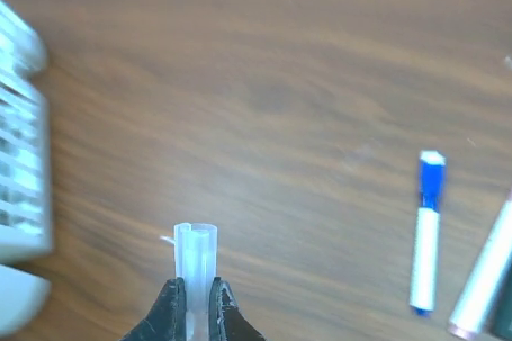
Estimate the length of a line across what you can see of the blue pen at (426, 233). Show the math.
Actual size ≈ 11.2 cm
Endpoints: (421, 314), (433, 151)
Size in pixels = √((433 − 421)² + (314 − 151)²) = 163 px
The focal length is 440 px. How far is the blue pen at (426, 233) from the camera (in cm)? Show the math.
Distance = focal length × actual size ÷ size in pixels = 440 × 11.2 ÷ 163 = 30.2 cm
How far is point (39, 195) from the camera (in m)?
0.419
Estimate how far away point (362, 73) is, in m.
0.347
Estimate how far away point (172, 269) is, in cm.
38.1
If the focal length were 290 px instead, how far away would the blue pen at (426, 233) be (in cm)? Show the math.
Distance = focal length × actual size ÷ size in pixels = 290 × 11.2 ÷ 163 = 19.9 cm
